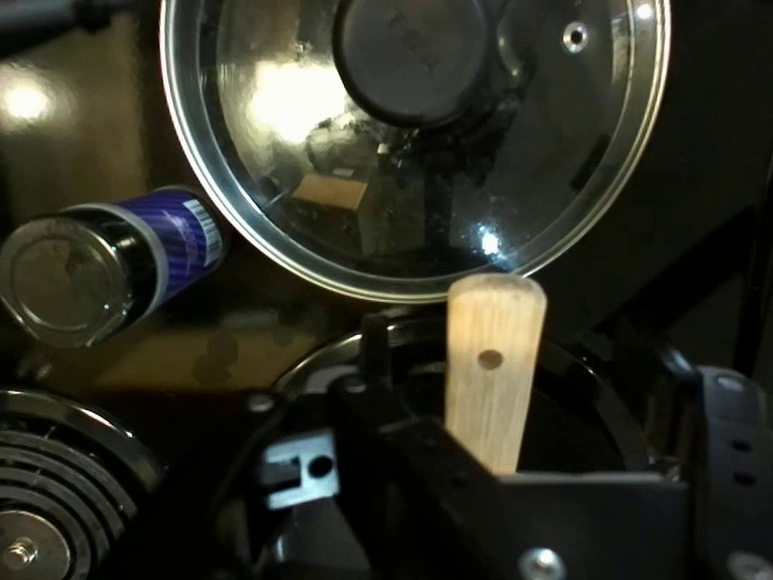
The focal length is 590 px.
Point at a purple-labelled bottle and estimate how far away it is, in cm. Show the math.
Pixel: (100, 260)
Endpoints: (82, 204), (142, 316)
Apparent span = sqrt((142 - 82)**2 + (316 - 204)**2) = 127 px
Actual span ~ 4.2 cm
Distance = focal length * actual span / apparent span = 590 * 4.2 / 127 = 19.5 cm
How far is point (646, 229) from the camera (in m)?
0.290
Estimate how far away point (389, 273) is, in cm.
29.9
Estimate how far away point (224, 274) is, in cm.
30.4
